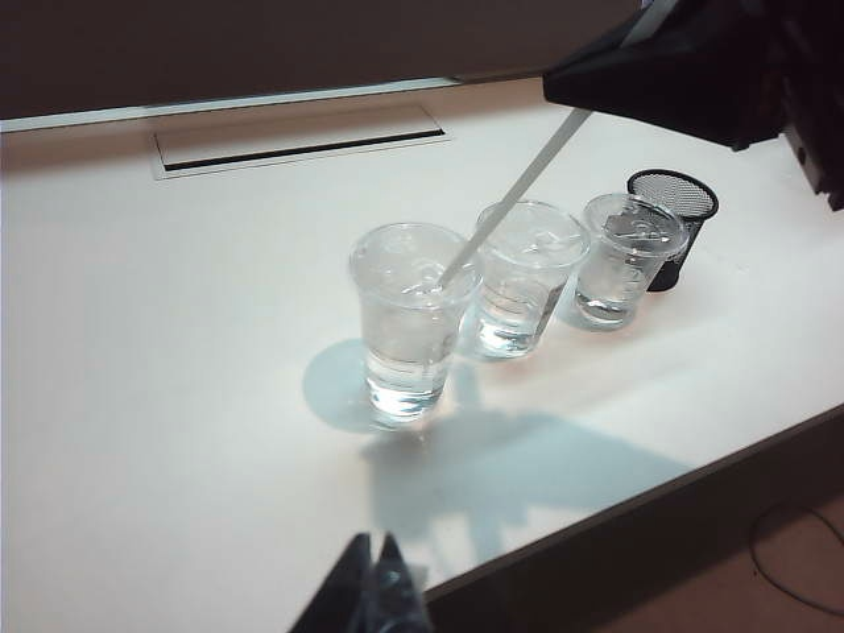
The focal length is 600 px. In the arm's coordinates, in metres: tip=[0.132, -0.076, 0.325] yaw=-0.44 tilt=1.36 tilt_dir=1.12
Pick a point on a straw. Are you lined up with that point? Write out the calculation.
Straw: at (578, 119)
Where the gripper would land if lowered vertically: below the image
Error right in the image ≈ 0.075 m
Error up in the image ≈ 0.222 m
Image right, in the arm's axes = (cos(yaw), sin(yaw)) = (cos(-0.44), sin(-0.44)) = (0.905, -0.426)
Image up, in the arm's axes = (-sin(yaw), cos(yaw)) = (0.426, 0.905)
Move = error right * image right + error up * image up = 0.075 * (0.905, -0.426) + 0.222 * (0.426, 0.905) = (0.162, 0.169) m
Target = tip + move = (0.132, -0.076) + (0.162, 0.169) = (0.294, 0.093) m
Length of the move = sqrt(0.162^2 + 0.169^2) = 0.234 m
Lined up (within 0.02 m)? 0.234 >= 0.02, so no
